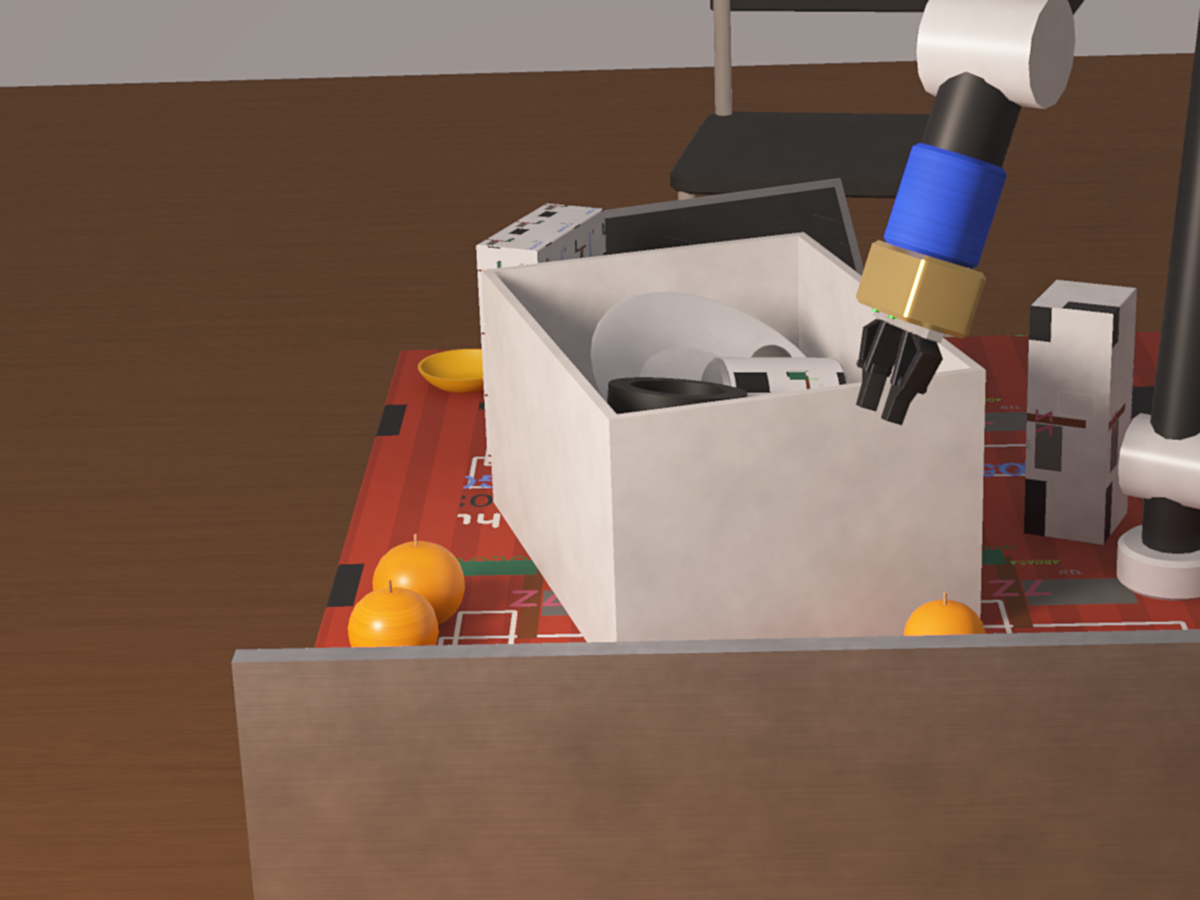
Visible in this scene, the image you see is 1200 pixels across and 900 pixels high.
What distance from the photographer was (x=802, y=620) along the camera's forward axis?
1.992m

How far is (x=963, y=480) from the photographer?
198.9 cm

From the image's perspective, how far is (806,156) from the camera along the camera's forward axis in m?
4.019

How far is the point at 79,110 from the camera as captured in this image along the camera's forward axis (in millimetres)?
6463

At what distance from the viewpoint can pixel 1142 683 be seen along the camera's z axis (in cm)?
173.2

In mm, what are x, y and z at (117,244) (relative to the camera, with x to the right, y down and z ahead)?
(-1002, -427, 5331)

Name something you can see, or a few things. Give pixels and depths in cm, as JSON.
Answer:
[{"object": "bowl", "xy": [455, 370], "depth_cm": 264.6}]

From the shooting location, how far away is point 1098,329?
6.969 feet

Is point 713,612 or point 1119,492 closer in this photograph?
point 713,612

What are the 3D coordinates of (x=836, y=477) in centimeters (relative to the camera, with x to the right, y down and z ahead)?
(18.0, 2.1, 195.7)

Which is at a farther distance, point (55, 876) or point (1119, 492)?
point (55, 876)

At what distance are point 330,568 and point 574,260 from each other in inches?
61.00

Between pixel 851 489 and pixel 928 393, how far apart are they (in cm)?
9.4

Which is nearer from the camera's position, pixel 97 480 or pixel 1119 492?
pixel 1119 492

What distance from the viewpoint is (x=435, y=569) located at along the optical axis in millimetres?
2047

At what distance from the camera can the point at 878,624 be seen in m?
2.013

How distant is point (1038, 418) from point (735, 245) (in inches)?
12.58

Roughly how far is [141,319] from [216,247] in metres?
0.470
